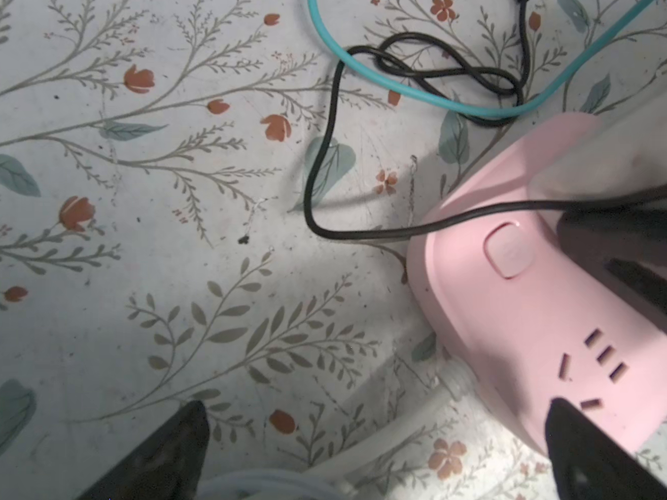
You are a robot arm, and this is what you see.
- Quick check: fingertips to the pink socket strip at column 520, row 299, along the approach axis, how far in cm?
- 2.8 cm
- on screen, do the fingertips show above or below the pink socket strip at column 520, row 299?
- below
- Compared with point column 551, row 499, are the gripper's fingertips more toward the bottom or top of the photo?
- top
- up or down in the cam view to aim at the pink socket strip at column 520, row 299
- up
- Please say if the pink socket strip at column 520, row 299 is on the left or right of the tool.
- right
